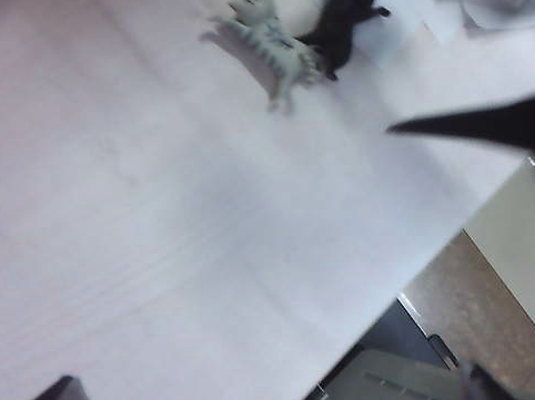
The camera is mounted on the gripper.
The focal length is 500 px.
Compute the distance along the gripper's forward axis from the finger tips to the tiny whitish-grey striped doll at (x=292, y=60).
I'd say 19.5 centimetres.
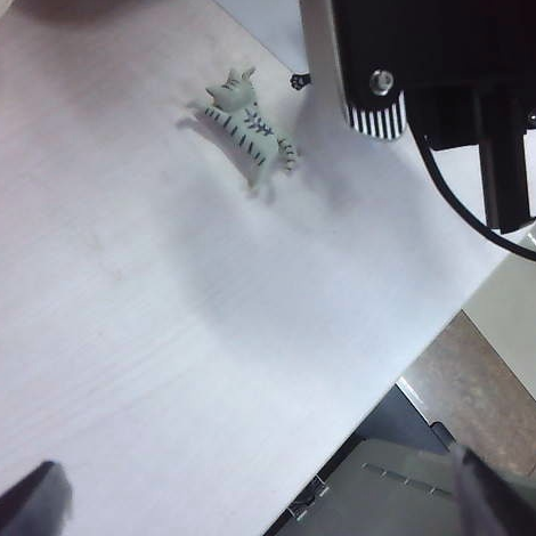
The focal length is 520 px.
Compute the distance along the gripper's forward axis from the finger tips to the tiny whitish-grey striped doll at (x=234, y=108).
I'd say 19.5 centimetres.
